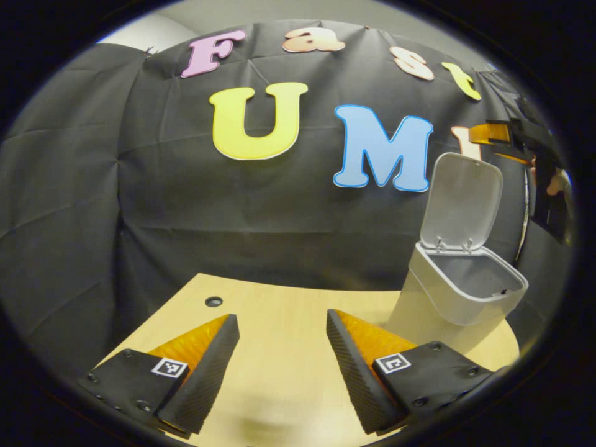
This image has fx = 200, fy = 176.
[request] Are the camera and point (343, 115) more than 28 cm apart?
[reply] Yes
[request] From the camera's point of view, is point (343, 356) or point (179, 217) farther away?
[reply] It would be point (179, 217).
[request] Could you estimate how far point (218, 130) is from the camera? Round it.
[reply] Approximately 60 cm.
